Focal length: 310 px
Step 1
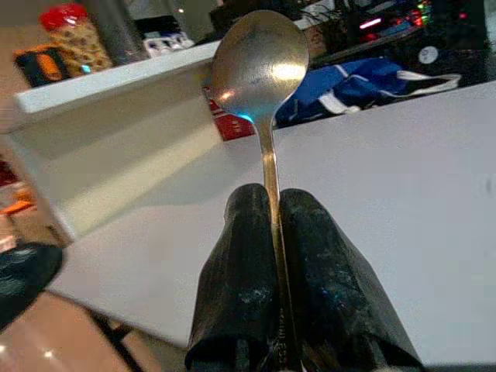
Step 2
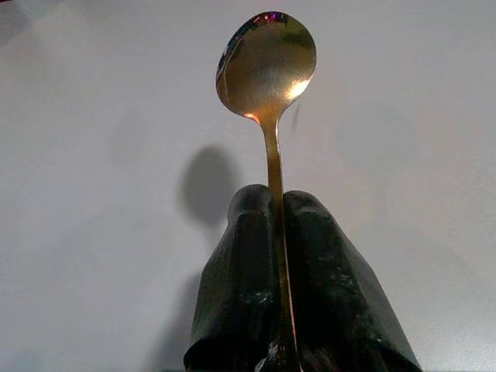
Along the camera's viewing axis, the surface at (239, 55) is 11.8 cm out.
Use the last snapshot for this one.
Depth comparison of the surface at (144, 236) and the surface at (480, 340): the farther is the surface at (144, 236).
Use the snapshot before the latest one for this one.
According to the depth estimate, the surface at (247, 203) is 8.2 cm from the camera.
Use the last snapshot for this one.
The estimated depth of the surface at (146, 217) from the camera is 17.3 cm.
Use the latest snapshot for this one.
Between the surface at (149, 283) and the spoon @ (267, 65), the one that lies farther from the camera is the surface at (149, 283).
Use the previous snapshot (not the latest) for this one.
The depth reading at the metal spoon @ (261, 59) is 12.5 cm.
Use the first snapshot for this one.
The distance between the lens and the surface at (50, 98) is 47.9 cm.
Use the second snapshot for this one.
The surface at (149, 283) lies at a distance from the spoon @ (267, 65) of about 11.0 cm.
